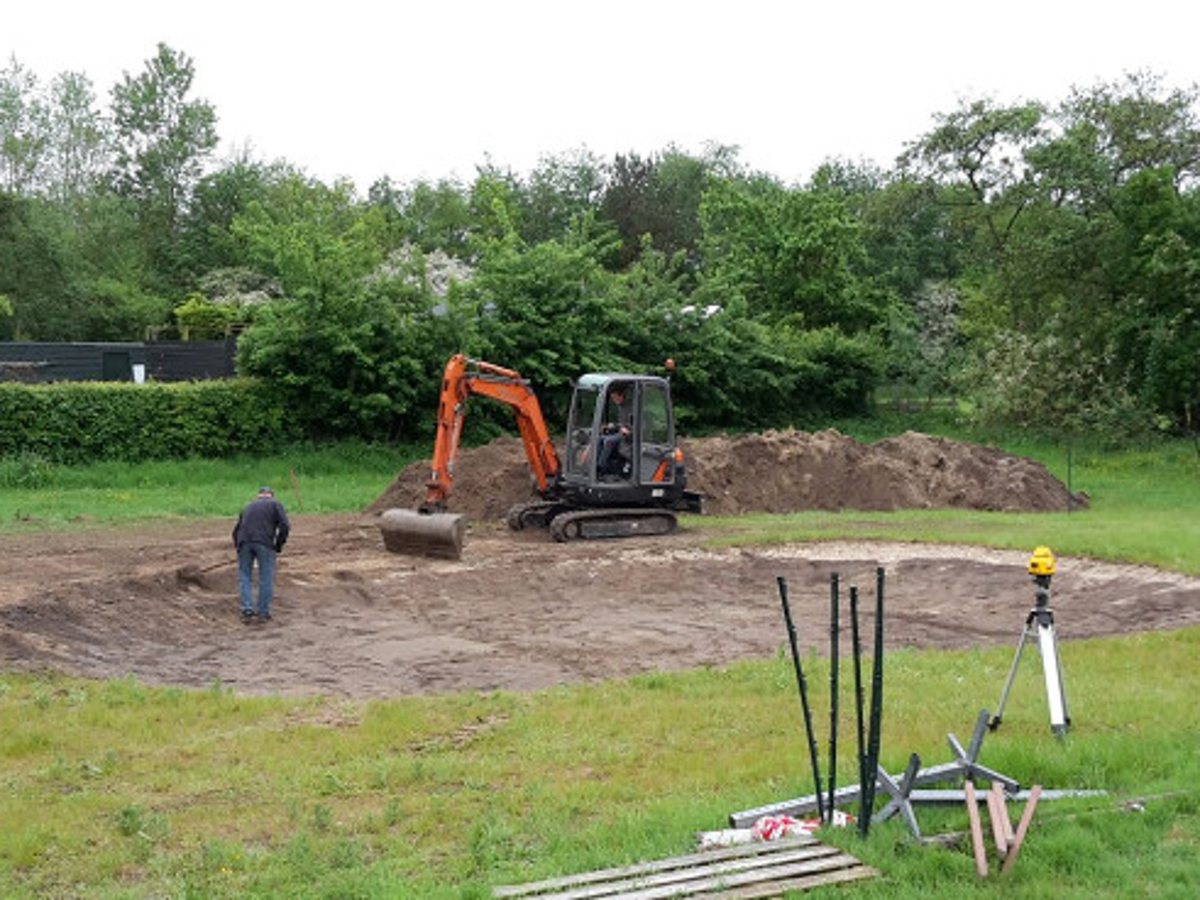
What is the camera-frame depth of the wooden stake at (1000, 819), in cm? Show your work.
Edges: (993, 784), (1006, 852)
Actual size across the line of sight ≈ 34.0 cm
Size in the image = √((1006 - 993)² + (852 - 784)²) = 69 px
Focal length ≈ 1530 px
Depth = focal length · actual size / size in the image = 1530 · 34.0 / 69 = 753.9 cm
